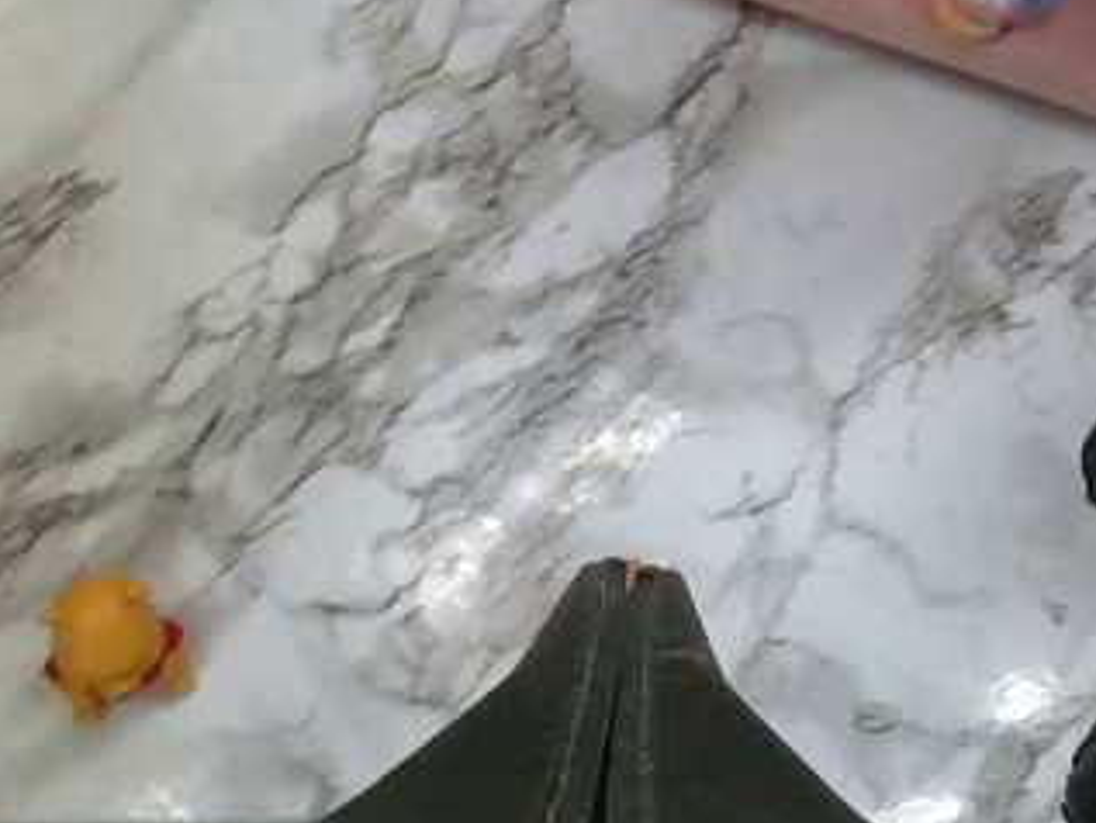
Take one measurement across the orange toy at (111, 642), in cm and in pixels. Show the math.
True size ≈ 2.8 cm
Edges: (94, 575), (125, 692)
Size in the image = √((125 − 94)² + (692 − 575)²) = 121 px
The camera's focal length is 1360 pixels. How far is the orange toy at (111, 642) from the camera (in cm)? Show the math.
Depth = focal length × true size / size in the image = 1360 × 2.8 / 121 = 31.5 cm
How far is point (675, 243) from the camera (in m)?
0.416
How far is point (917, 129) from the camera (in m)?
0.451
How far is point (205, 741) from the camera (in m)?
0.341
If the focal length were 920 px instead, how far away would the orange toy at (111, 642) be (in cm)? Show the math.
Depth = focal length × true size / size in the image = 920 × 2.8 / 121 = 21.3 cm
